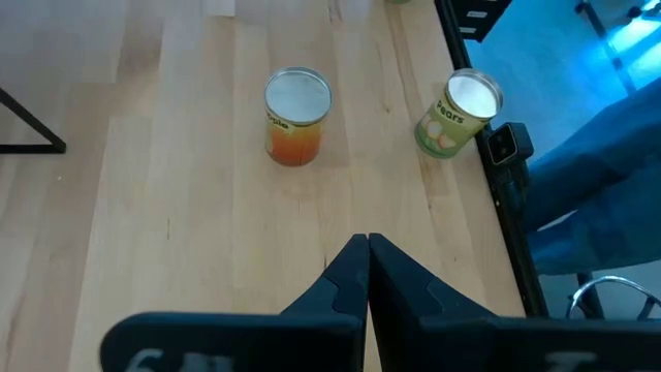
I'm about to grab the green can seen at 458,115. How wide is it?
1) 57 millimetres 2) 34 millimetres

1

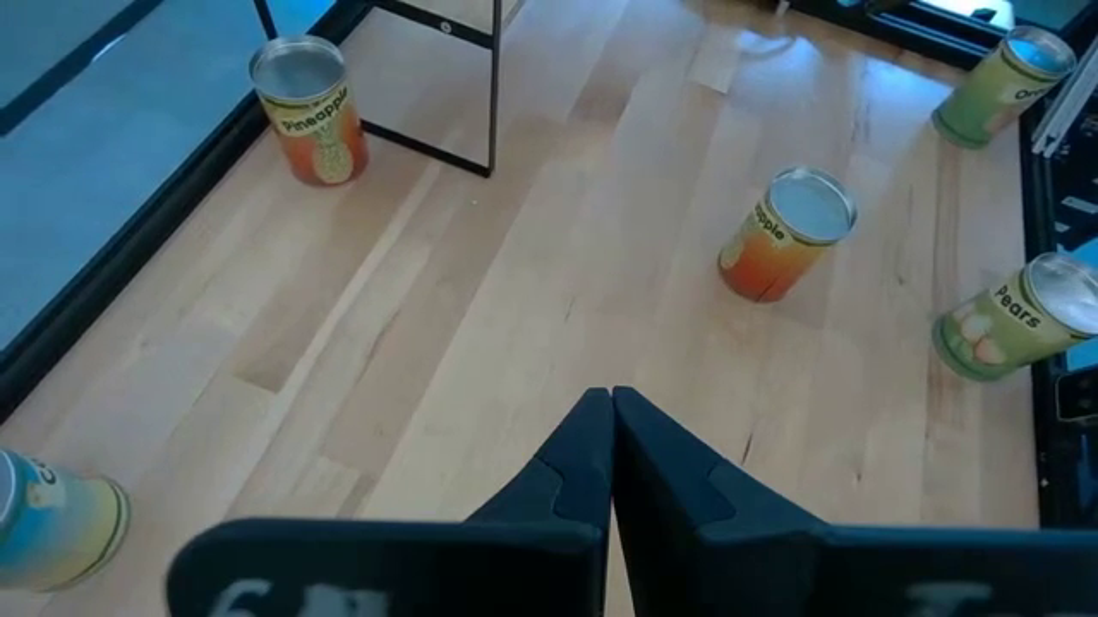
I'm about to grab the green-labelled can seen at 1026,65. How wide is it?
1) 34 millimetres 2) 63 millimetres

2

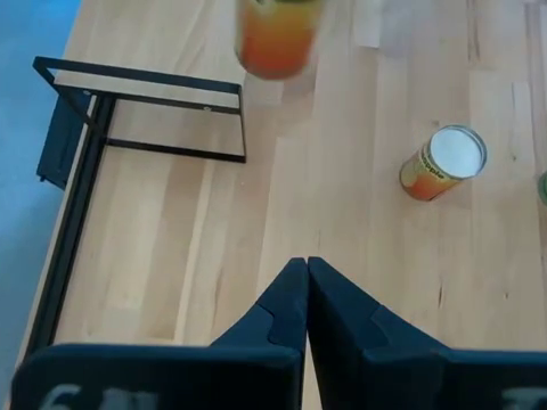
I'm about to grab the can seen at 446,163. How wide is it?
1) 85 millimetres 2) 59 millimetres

2

